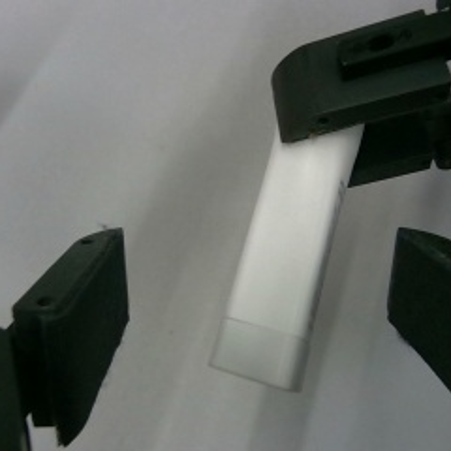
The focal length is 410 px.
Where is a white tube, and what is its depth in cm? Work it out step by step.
Pixel: (265, 331)
Edges: (254, 377), (312, 138)
Apparent span = √((312 − 254)² + (377 − 138)²) = 246 px
Physical span ≈ 5.9 cm
Depth = focal length × physical span ÷ apparent span = 410 × 5.9 ÷ 246 = 9.8 cm
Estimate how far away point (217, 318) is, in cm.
18.4
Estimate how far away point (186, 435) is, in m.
0.167
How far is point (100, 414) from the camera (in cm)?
16.8
